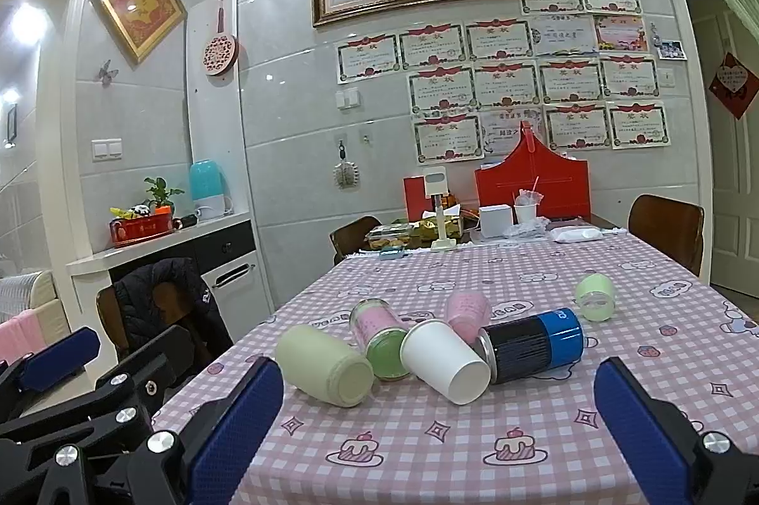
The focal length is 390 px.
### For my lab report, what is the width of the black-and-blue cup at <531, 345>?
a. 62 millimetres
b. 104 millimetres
a

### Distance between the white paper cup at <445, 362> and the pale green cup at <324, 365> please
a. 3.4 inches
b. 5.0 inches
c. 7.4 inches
b

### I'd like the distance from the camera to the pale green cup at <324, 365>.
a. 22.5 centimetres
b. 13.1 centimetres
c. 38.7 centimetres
c

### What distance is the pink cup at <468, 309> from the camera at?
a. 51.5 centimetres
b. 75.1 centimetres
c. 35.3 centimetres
a

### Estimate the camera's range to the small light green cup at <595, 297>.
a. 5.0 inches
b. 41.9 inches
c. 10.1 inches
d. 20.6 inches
d

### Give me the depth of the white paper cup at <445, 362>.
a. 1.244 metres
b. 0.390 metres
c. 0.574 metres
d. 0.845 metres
b

